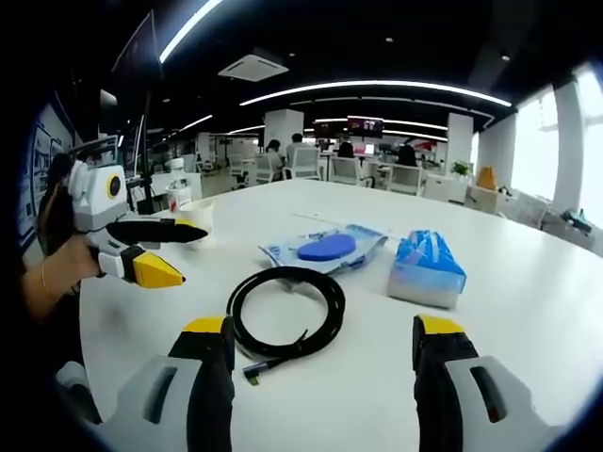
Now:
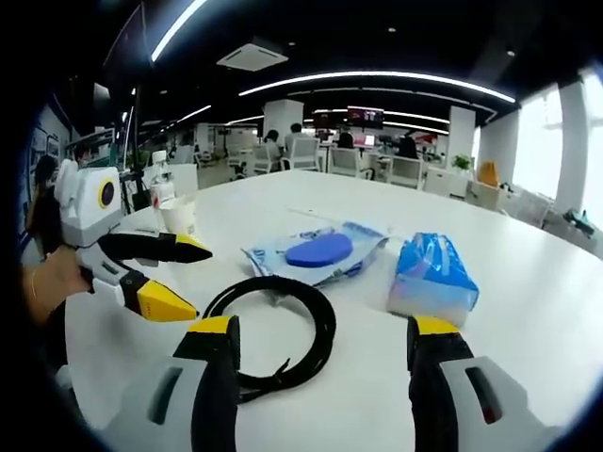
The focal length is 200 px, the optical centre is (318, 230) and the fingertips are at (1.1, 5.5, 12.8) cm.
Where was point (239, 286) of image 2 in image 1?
[259, 275]
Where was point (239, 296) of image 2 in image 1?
[259, 284]
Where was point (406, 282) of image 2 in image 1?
[402, 270]
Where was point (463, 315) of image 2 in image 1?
[453, 297]
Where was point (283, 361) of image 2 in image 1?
[302, 331]
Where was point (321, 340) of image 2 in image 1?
[334, 314]
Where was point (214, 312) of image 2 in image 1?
[237, 299]
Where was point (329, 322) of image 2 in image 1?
[340, 301]
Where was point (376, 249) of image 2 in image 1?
[376, 246]
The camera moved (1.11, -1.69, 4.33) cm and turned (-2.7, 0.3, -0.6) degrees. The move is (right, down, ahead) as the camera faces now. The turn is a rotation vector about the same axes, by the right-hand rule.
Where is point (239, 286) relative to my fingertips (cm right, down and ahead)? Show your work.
Match in image 1: (259, 275)
Lens distortion: too large to triangulate
Estimated depth ~ 20.2 cm
Right of the camera ~ -8.7 cm
Down from the camera ~ 6.2 cm
From the fingertips = (right, down, depth) - fingertips = (-8.7, 6.2, 20.2) - (1.1, 5.5, 12.8) = (-9.8, 0.7, 7.4) cm
If I closed now, would that point be between the fingertips? no
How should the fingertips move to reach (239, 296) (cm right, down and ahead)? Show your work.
Match in image 1: (259, 284)
Lens distortion: too large to triangulate
Estimated depth ~ 20.0 cm
Right of the camera ~ -8.7 cm
Down from the camera ~ 7.3 cm
From the fingertips = (right, down, depth) - fingertips = (-8.7, 7.3, 20.0) - (1.1, 5.5, 12.8) = (-9.8, 1.8, 7.2) cm
If I closed now, would that point be between the fingertips? no
